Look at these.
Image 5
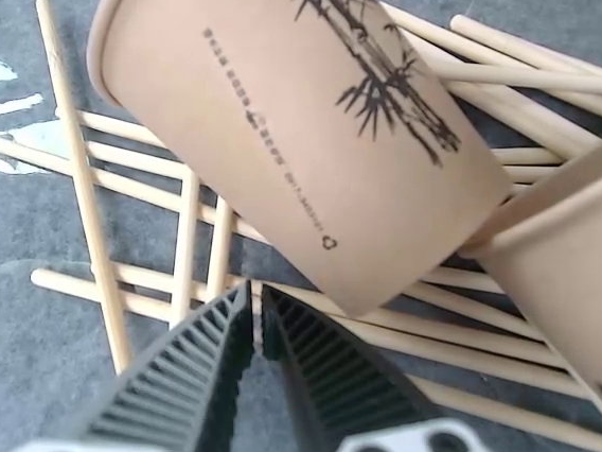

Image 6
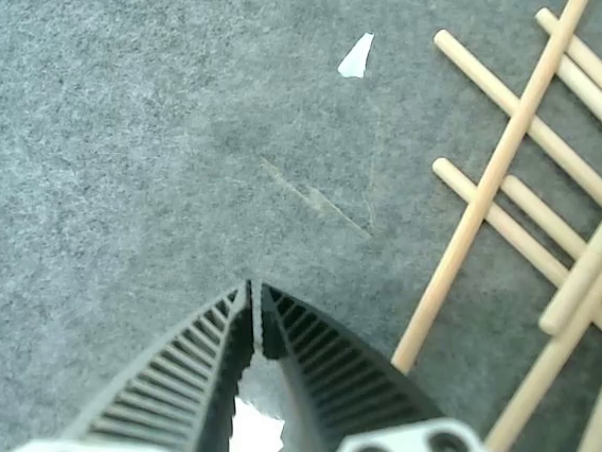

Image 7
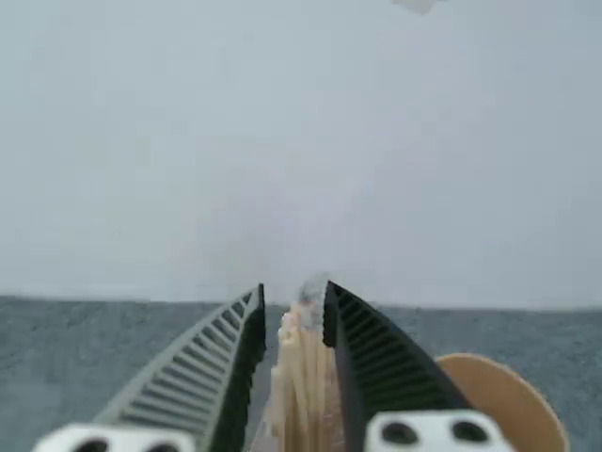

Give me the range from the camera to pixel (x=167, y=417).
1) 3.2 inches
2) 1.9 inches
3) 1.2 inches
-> 1)
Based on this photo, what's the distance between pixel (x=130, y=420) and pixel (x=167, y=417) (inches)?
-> 0.3 inches.
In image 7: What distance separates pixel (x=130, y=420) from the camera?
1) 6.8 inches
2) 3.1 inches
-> 2)
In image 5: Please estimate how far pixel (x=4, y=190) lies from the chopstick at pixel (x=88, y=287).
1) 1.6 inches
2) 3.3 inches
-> 1)
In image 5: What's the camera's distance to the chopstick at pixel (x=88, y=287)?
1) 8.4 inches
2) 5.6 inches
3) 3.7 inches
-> 2)
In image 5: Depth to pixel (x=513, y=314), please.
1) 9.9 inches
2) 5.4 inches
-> 2)
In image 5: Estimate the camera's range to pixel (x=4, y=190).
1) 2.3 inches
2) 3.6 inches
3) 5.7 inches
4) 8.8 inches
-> 3)
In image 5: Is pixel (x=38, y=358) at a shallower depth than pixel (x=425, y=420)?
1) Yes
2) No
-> 2)
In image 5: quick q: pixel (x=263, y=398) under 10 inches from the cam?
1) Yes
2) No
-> 1)
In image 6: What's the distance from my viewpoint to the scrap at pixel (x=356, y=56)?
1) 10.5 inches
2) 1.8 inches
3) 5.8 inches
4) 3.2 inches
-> 3)
